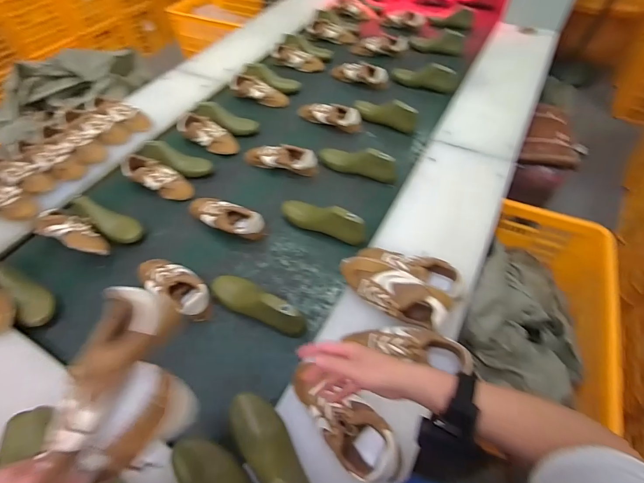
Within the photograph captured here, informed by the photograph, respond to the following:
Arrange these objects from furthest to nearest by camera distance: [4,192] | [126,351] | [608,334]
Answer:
1. [4,192]
2. [608,334]
3. [126,351]

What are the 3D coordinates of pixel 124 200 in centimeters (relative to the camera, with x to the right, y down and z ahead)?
(-59.8, -12.5, 102.9)

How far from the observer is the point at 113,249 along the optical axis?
902 mm

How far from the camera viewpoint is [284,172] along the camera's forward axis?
109.8 centimetres

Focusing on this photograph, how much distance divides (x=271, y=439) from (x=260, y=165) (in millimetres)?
763

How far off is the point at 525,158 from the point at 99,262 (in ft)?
4.990

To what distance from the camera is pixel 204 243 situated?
95.1cm

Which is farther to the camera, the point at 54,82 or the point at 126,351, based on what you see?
the point at 54,82

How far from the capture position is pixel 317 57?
145.5 cm

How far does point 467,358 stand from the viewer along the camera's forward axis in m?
0.591

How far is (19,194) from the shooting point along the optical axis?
37.32 inches

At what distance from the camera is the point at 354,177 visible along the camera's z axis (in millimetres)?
1037

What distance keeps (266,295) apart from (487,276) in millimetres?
510

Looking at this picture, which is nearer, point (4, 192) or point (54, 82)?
point (4, 192)

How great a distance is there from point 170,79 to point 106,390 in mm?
1433

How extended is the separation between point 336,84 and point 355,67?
99 mm

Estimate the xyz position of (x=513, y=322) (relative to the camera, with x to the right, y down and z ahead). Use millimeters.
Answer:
(477, 201, 848)

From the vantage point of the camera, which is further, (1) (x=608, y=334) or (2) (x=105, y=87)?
(2) (x=105, y=87)

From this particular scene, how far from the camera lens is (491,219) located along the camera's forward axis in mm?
841

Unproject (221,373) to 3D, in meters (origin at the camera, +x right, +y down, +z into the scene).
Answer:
(-0.200, 0.262, 0.676)

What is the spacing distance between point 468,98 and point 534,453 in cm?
116.1

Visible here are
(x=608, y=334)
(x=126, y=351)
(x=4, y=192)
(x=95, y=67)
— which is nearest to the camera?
(x=126, y=351)

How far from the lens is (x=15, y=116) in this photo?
133.7 cm
